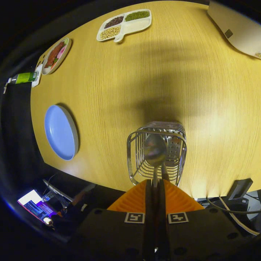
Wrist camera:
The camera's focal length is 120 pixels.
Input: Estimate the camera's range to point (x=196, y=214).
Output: 5.0 centimeters
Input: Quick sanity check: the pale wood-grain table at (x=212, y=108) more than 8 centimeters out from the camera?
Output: yep
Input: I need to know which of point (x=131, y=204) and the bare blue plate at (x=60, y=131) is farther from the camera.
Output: the bare blue plate at (x=60, y=131)
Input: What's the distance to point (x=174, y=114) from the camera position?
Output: 21.2 centimeters
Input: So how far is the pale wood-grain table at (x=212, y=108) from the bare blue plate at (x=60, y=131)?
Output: 45.2 centimeters
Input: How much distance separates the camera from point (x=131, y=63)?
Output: 21.8 centimeters
